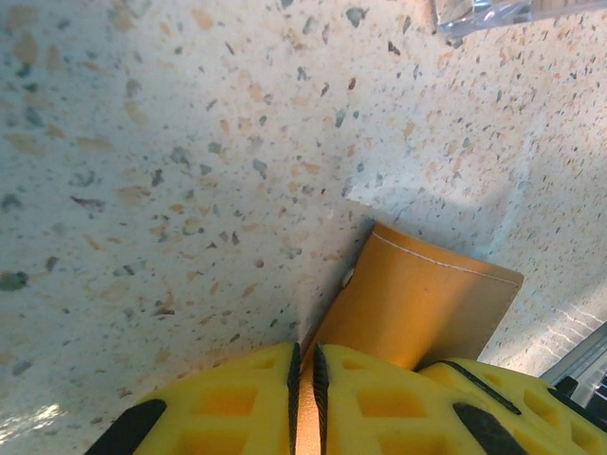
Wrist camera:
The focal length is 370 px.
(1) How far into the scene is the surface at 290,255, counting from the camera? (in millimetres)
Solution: around 83 millimetres
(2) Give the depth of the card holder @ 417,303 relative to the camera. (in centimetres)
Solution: around 9.8 centimetres
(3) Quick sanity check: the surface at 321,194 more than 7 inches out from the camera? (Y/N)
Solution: N
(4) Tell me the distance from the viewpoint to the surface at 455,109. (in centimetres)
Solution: around 9.4 centimetres
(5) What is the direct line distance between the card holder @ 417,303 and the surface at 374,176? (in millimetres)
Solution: around 37 millimetres
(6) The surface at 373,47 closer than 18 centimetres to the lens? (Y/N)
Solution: Y
